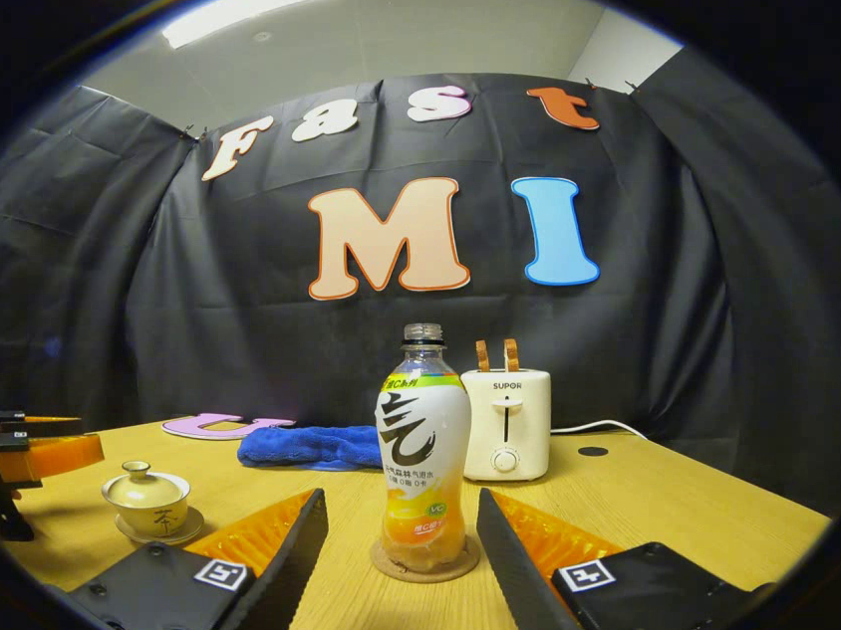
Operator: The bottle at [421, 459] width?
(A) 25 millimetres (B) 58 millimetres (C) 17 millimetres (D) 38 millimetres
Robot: B
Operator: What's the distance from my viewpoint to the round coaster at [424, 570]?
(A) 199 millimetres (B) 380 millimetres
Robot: A
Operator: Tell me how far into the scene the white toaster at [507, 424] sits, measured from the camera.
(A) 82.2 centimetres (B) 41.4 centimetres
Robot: B
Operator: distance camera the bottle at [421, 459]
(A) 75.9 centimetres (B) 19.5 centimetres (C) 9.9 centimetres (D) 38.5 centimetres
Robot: B
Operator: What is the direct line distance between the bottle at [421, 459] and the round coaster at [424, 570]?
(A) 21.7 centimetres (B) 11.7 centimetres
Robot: B
